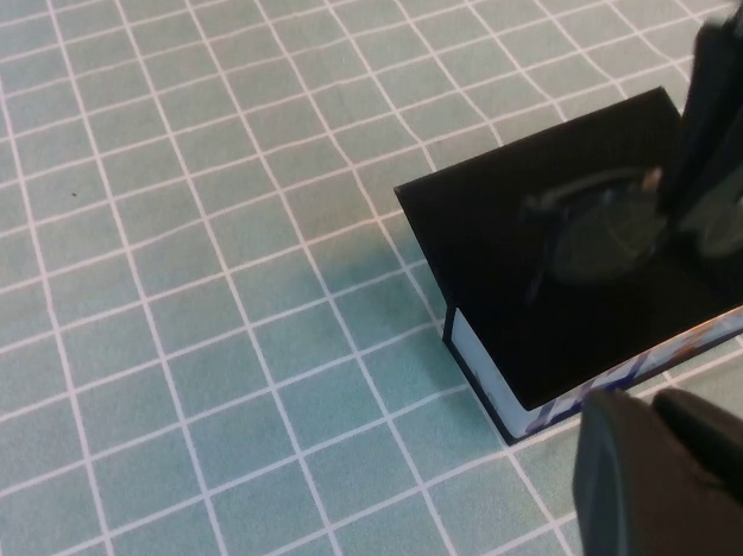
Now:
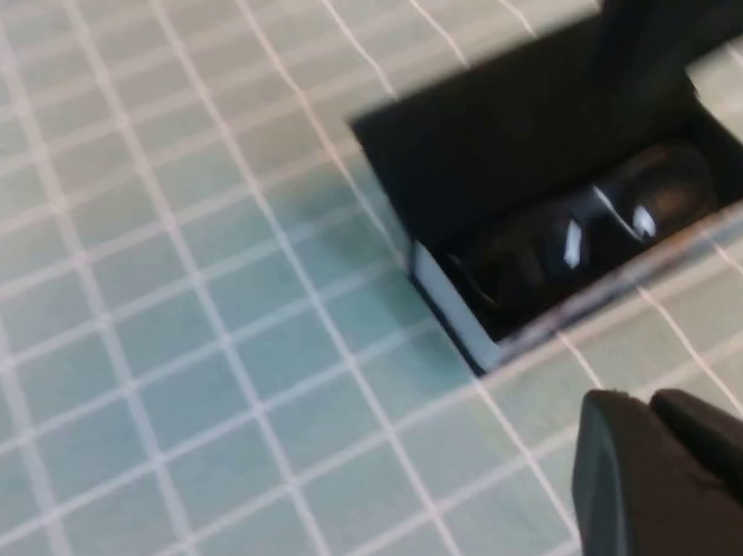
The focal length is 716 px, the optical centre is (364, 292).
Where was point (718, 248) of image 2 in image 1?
[739, 340]
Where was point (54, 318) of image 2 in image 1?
[120, 354]
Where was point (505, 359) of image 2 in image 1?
[533, 428]
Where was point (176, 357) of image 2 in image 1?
[228, 398]
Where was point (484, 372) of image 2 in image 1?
[512, 438]
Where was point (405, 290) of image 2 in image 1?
[443, 353]
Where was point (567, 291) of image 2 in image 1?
[598, 369]
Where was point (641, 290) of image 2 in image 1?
[663, 370]
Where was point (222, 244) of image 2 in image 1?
[277, 297]
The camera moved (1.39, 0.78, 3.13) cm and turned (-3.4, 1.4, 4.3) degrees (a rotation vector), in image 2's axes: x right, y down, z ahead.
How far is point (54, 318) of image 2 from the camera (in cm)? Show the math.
In image 1: (120, 354)
Lens distortion: small
With the camera's turn undone = (120, 354) rotated by (3.4, -1.4, -4.3) degrees = (105, 331)
Shift in x = 105 - 54 = 51 px
Pixels from centre = 105 - 364 = -259 px
Depth = (focal length * move right - pixels from centre * move ahead) / shift = (716 * 1.39 - (-259) * 3.13) / 51 = (995.24 - (-810.67)) / 51 = 1805.91 / 51 = 35.4 cm
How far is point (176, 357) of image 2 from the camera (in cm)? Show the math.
In image 1: (228, 398)
Lens distortion: small
With the camera's turn undone = (228, 398) rotated by (3.4, -1.4, -4.3) degrees = (218, 366)
Shift in x = 218 - 176 = 42 px
Pixels from centre = 218 - 364 = -146 px
Depth = (focal length * move right - pixels from centre * move ahead) / shift = (716 * 1.39 - (-146) * 3.13) / 42 = (995.24 - (-456.98)) / 42 = 1452.22 / 42 = 34.6 cm
